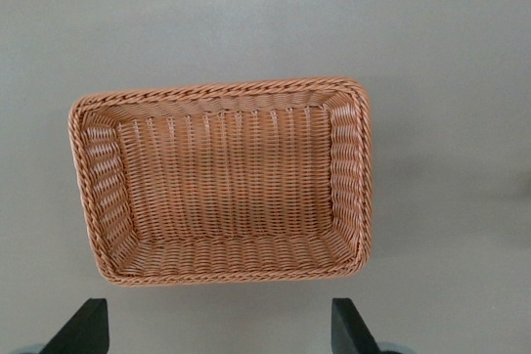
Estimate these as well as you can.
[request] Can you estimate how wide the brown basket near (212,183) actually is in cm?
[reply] about 23.9cm
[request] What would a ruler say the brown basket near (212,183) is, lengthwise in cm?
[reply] about 33.7cm
